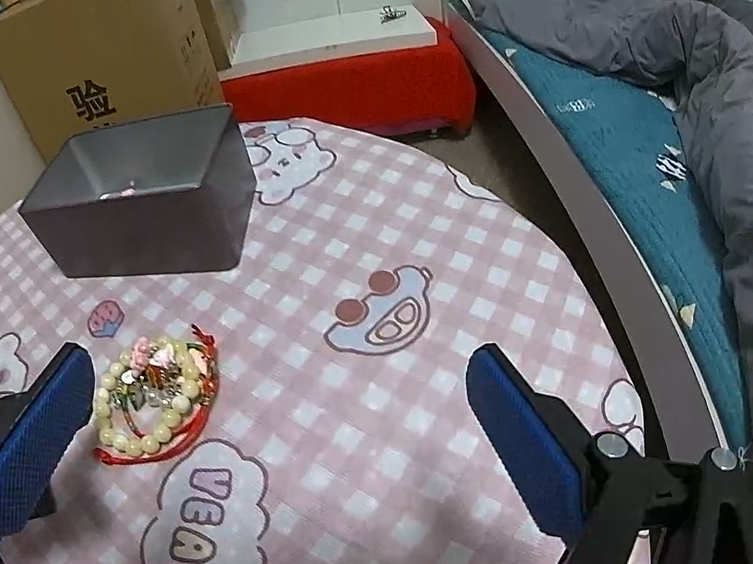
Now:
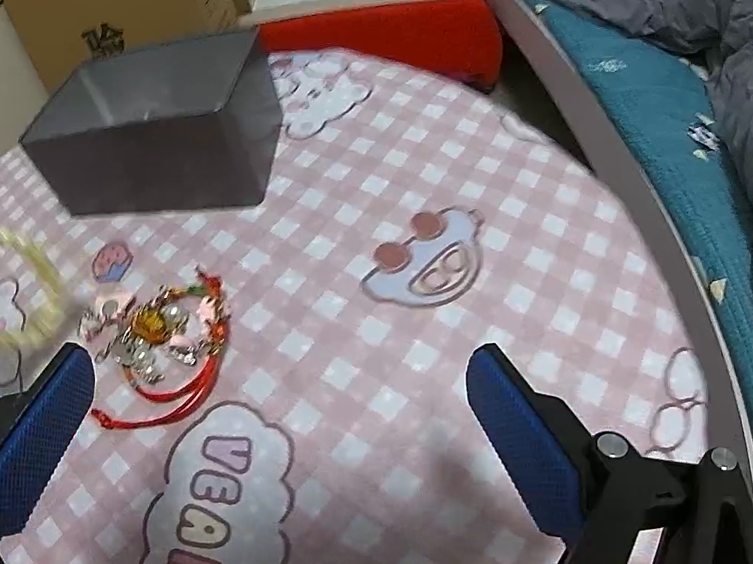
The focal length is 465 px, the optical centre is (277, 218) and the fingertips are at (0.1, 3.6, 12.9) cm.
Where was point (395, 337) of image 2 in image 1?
[354, 381]
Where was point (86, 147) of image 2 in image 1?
[79, 216]
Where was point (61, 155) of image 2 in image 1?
[56, 223]
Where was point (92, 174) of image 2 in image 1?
[85, 241]
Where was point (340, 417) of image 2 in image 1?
[307, 450]
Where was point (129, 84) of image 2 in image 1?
[117, 155]
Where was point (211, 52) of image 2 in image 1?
[191, 127]
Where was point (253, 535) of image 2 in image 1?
[235, 551]
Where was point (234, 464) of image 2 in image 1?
[217, 492]
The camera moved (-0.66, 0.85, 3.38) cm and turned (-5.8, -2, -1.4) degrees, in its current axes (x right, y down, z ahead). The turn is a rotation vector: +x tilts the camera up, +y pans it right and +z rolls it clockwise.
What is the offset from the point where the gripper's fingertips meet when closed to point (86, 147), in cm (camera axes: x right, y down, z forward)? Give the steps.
In image 1: (79, 216)
Lens distortion: too large to triangulate
Depth ≈ 24.5 cm
Right of the camera ≈ -10.8 cm
Down from the camera ≈ -4.1 cm
From the fingertips = (right, down, depth) − fingertips = (-10.8, -4.1, 24.5) − (0.1, 3.6, 12.9) = (-10.9, -7.7, 11.6) cm
Would the fingertips close on that exact spot? no
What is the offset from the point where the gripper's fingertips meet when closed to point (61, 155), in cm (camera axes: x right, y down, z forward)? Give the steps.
In image 1: (56, 223)
Lens distortion: too large to triangulate
Depth ≈ 25.2 cm
Right of the camera ≈ -12.8 cm
Down from the camera ≈ -3.8 cm
From the fingertips = (right, down, depth) − fingertips = (-12.8, -3.8, 25.2) − (0.1, 3.6, 12.9) = (-12.9, -7.4, 12.3) cm
Would the fingertips close on that exact spot? no
